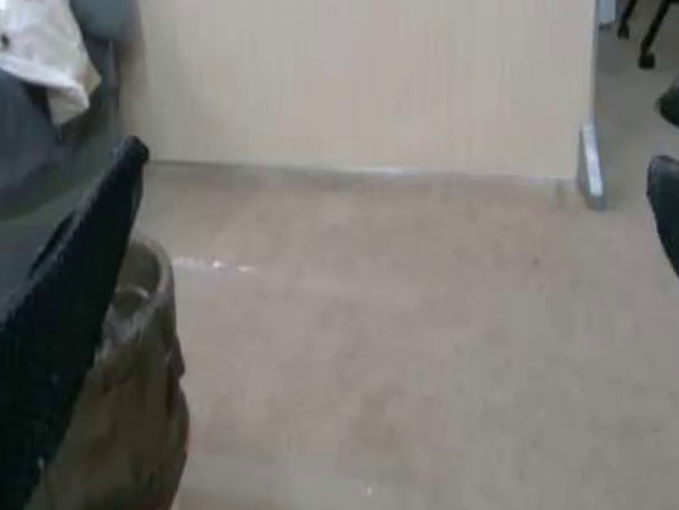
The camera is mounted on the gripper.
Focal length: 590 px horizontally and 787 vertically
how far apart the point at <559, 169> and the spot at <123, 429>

1115 mm

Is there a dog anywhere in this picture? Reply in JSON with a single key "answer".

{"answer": "no"}

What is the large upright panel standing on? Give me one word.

Floor

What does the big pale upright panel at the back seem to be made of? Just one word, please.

Wood

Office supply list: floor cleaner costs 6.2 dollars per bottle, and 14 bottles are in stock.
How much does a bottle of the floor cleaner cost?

6.2 dollars per bottle

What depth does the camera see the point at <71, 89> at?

1234 mm

